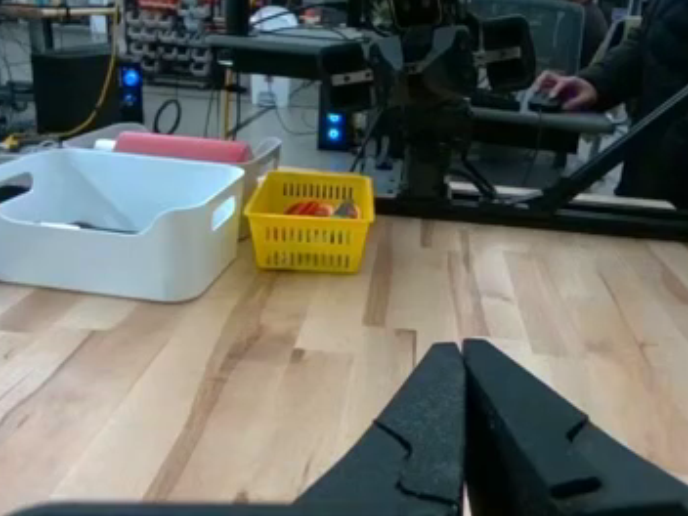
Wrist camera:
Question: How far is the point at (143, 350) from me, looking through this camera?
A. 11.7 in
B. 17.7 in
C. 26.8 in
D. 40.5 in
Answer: B.

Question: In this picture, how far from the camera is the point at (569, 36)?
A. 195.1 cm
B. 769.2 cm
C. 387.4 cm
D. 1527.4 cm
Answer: A.

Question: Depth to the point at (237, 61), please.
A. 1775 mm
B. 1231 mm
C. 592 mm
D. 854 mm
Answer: B.

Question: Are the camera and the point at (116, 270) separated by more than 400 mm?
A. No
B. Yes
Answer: B.

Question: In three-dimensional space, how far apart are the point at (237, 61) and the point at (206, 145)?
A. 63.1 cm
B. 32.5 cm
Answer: A.

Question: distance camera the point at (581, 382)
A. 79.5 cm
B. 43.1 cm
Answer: B.

